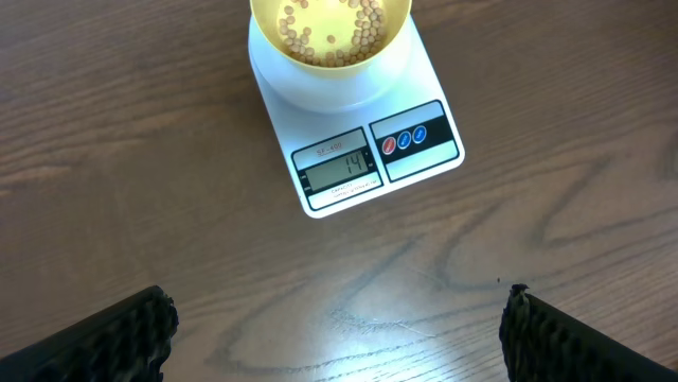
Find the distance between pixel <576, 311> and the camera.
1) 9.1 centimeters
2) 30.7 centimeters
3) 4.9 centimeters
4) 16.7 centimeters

2

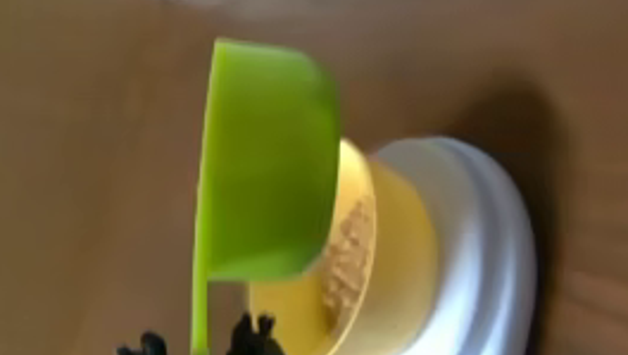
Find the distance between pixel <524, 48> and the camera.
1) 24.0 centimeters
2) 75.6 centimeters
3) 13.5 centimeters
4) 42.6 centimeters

4

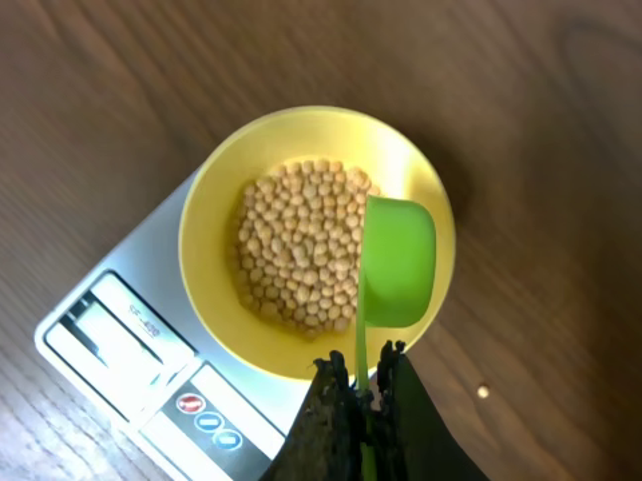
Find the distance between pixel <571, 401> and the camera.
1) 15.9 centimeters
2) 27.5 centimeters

2

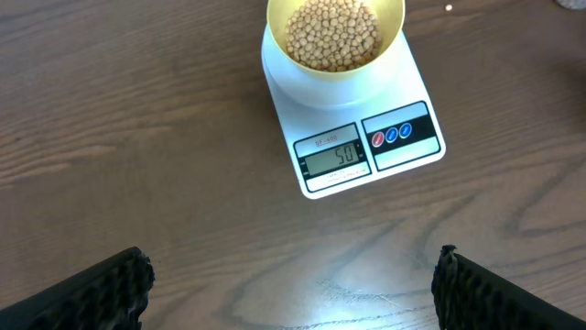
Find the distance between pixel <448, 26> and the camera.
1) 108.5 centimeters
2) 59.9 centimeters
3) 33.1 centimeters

3

